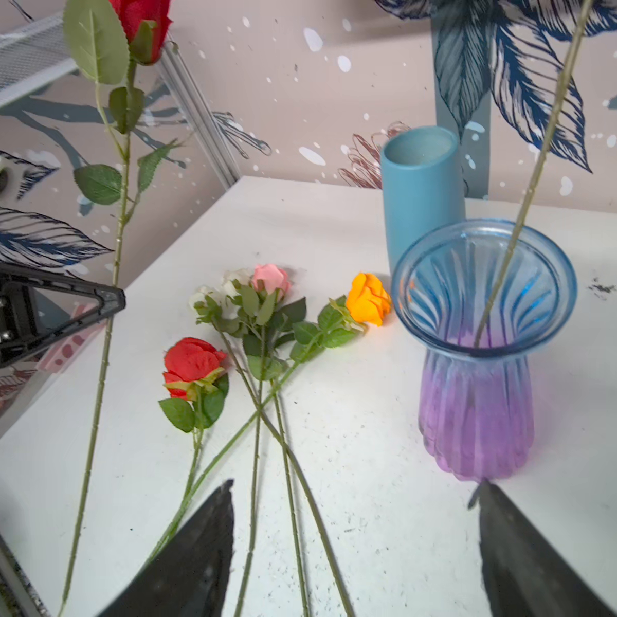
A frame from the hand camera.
Q: how far left-right is the blue vase seen at 412,181 relative to the hand
Give it in cm. Answer in JSON. Use signs: + is right.
A: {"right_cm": 5.1}
Q: how much further does the gripper need to advance to be level with the purple vase seen at 477,407
Give it in cm. Answer in JSON.
A: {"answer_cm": 12.1}
Q: How far from the tips of my gripper is the red rose seen at 192,358? Give it in cm. Answer in JSON.
A: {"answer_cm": 42.6}
